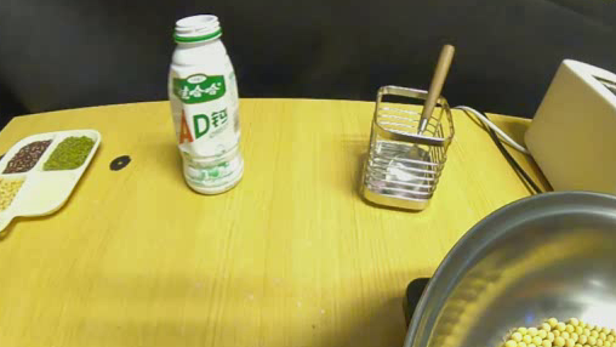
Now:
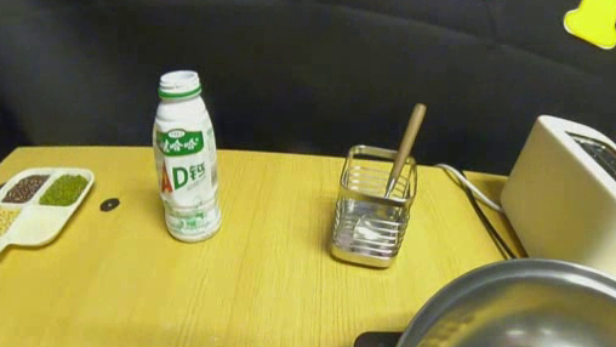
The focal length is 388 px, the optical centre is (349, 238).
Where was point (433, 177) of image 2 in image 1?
[457, 119]
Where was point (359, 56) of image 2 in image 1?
[373, 2]
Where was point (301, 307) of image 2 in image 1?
[339, 256]
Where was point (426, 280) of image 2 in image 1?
[463, 222]
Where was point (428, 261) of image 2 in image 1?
[463, 202]
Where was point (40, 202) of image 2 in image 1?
[44, 168]
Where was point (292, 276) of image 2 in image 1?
[326, 224]
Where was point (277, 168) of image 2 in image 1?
[294, 116]
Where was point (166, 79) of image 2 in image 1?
[183, 23]
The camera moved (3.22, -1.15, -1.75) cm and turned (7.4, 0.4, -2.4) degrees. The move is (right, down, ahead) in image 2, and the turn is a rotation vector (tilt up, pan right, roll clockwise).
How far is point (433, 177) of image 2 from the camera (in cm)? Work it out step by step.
Match in image 1: (457, 119)
Lens distortion: too large to triangulate
Estimated depth ≈ 58.6 cm
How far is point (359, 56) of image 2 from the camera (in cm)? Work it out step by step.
Match in image 1: (373, 2)
Lens distortion: too large to triangulate
Estimated depth ≈ 55.1 cm
